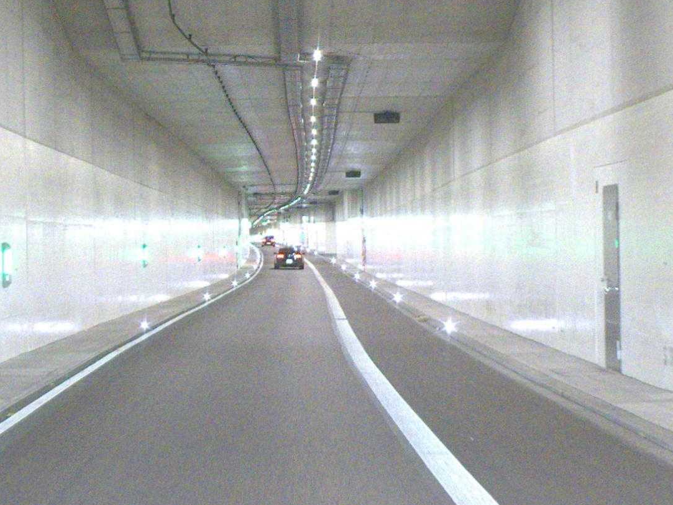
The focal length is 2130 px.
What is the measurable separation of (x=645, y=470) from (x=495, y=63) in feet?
92.9

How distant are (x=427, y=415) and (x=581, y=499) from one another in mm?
6450

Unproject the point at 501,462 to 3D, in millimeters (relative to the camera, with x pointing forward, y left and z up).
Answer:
(15002, -1164, -1464)

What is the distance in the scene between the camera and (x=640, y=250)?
24.6 metres

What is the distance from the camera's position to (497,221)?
43502mm

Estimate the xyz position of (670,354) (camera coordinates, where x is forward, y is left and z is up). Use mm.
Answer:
(22734, -3550, -1078)

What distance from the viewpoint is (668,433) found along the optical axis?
1712cm

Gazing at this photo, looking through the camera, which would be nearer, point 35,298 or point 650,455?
point 650,455

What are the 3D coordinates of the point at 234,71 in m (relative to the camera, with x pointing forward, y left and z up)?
(42.43, 2.03, 3.57)

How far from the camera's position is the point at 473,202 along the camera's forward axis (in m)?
50.5

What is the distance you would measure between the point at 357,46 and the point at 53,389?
16687 mm

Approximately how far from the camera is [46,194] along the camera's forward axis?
98.9 feet

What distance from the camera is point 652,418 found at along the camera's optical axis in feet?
59.4

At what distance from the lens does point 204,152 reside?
7057 cm

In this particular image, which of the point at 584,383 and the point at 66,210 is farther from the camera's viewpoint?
the point at 66,210

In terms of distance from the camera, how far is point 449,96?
52463mm

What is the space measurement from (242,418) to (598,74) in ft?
33.6

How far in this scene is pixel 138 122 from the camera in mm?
46481

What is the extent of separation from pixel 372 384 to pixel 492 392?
6.02 feet

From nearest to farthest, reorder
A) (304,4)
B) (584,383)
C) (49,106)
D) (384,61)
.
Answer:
(584,383)
(49,106)
(304,4)
(384,61)

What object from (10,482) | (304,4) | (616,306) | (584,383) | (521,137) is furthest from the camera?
(521,137)

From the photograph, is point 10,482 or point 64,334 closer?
point 10,482

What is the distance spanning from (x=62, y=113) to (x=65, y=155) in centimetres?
64
